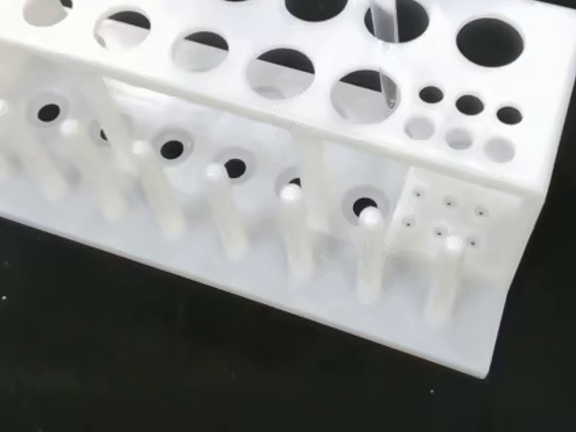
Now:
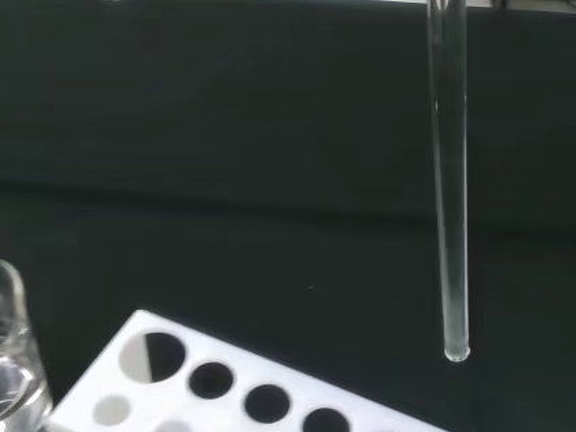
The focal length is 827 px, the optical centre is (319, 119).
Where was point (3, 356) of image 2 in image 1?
out of view
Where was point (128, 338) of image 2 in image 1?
out of view
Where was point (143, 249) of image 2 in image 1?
out of view
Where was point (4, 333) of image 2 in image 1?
out of view
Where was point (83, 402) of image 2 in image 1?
out of view
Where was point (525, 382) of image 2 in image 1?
out of view
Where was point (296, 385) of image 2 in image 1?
out of view
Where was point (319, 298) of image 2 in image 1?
out of view
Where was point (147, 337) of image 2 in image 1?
out of view
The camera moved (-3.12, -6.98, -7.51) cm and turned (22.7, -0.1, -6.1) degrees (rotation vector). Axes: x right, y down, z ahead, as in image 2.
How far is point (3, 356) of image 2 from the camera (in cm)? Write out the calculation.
Match in image 1: out of view, so can't triangulate
Estimated depth ≈ 39.7 cm
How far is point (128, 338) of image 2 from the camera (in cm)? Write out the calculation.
Match in image 1: out of view, so can't triangulate
Estimated depth ≈ 39.6 cm
